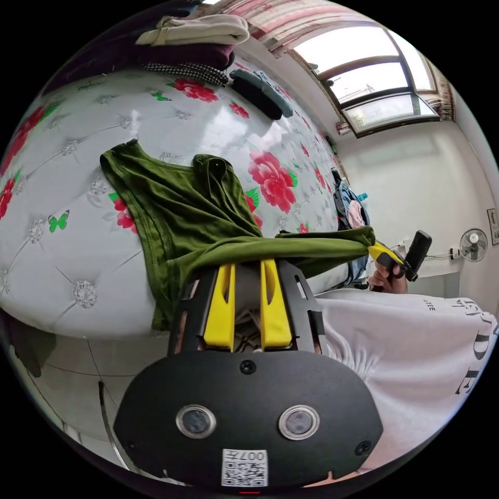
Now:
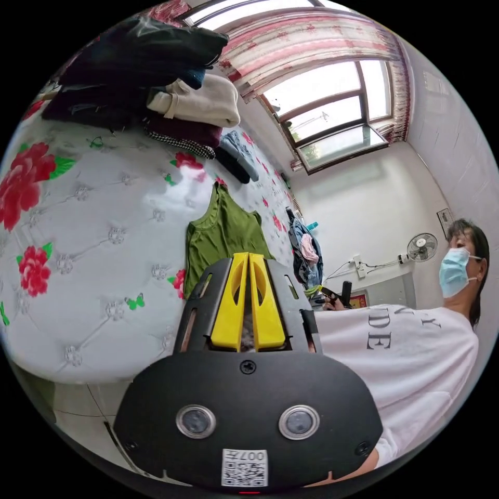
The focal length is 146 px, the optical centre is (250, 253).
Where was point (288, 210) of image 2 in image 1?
[333, 171]
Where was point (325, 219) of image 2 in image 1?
[375, 191]
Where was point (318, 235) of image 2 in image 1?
[368, 208]
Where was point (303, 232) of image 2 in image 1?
[351, 198]
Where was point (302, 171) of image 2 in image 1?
[350, 135]
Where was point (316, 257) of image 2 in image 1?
[366, 228]
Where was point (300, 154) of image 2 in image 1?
[346, 115]
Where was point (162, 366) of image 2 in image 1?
on the gripper
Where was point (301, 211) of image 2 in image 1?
[348, 179]
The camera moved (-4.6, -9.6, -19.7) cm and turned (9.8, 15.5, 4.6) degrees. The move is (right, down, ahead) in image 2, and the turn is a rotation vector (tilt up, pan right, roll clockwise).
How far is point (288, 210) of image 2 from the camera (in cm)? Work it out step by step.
Match in image 1: (333, 171)
Lens distortion: too large to triangulate
Estimated depth ~ 151.4 cm
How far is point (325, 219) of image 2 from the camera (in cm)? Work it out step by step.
Match in image 1: (375, 191)
Lens distortion: too large to triangulate
Estimated depth ~ 205.0 cm
